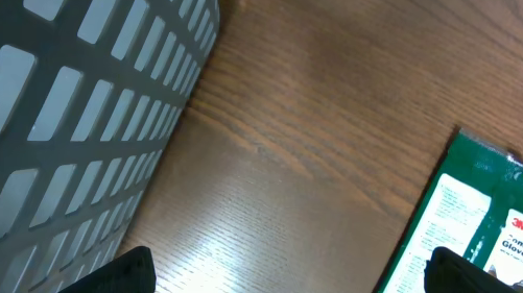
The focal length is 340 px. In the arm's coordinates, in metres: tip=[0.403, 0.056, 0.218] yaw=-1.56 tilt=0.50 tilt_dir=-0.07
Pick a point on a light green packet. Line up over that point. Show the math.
Light green packet: pixel (499, 212)
Where the gripper would land: (278, 191)
Offset right in the picture ≈ 0.206 m
Offset up in the picture ≈ -0.017 m
Picture right, in the arm's axes = (cos(yaw), sin(yaw)) = (cos(-1.56), sin(-1.56)) = (0.011, -1.000)
Picture up, in the arm's axes = (-sin(yaw), cos(yaw)) = (1.000, 0.011)
Move = offset right × picture right + offset up × picture up = 0.206 × (0.011, -1.000) + (-0.017) × (1.000, 0.011) = (-0.015, -0.206) m
Target = tip + move = (0.403, 0.056) + (-0.015, -0.206) = (0.388, -0.150) m
Distance to move = √((-0.015)² + (-0.206)²) = 0.207 m
Already lined up (within 0.02 m)? 0.207 ≥ 0.02, so no
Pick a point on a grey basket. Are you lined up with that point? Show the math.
Grey basket: pixel (86, 30)
Where the gripper would land: (278, 191)
Offset right in the picture ≈ -0.065 m
Offset up in the picture ≈ 0.072 m
Picture right, in the arm's axes = (cos(yaw), sin(yaw)) = (cos(-1.56), sin(-1.56)) = (0.011, -1.000)
Picture up, in the arm's axes = (-sin(yaw), cos(yaw)) = (1.000, 0.011)
Move = offset right × picture right + offset up × picture up = -0.065 × (0.011, -1.000) + 0.072 × (1.000, 0.011) = (0.071, 0.066) m
Target = tip + move = (0.403, 0.056) + (0.071, 0.066) = (0.474, 0.122) m
Distance to move = √(0.071² + 0.066²) = 0.097 m
Lined up (within 0.02 m)? 0.097 ≥ 0.02, so no
